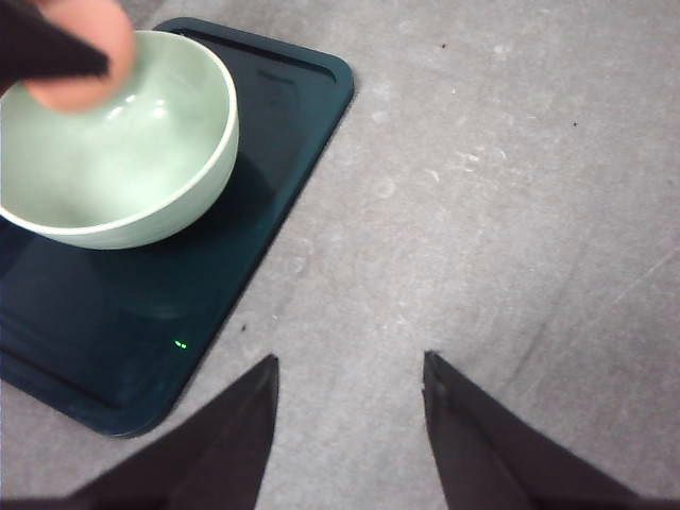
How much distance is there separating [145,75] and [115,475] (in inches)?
10.69

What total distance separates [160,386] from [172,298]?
0.158ft

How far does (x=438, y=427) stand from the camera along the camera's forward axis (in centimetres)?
10.6

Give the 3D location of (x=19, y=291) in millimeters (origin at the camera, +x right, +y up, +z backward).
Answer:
(-186, -21, -272)

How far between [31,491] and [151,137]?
0.666 feet

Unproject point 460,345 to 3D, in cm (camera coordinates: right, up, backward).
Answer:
(5.7, -4.7, -24.7)

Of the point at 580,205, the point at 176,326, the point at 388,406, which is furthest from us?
the point at 580,205

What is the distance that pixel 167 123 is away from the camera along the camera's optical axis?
302 mm

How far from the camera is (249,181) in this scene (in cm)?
29.6

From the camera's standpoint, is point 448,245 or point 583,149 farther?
point 583,149

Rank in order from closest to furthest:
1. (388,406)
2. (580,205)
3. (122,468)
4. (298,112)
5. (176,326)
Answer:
1. (122,468)
2. (388,406)
3. (176,326)
4. (580,205)
5. (298,112)

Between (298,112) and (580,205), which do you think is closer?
(580,205)

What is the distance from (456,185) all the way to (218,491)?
0.789 feet

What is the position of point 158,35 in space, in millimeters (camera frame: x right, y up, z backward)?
(-108, 124, -275)

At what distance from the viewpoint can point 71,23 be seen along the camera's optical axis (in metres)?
0.201

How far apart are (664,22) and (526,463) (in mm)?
385

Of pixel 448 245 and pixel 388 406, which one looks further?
pixel 448 245

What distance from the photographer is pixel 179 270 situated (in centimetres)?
27.2

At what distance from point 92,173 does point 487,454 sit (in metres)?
0.288

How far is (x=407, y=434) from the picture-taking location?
23.0 cm

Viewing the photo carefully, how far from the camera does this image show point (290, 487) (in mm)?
223

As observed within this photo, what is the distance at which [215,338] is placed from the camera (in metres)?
0.256

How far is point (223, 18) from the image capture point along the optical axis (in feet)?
1.213
